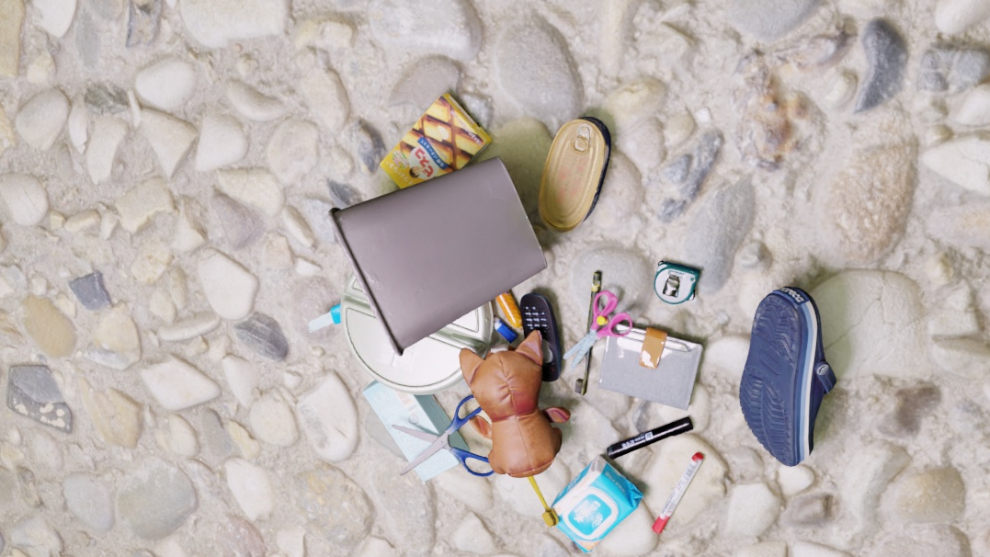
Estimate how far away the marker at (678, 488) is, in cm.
121.2
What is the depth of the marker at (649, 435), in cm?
119.6
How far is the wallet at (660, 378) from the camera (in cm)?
114.8
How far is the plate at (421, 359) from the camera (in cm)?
120.6
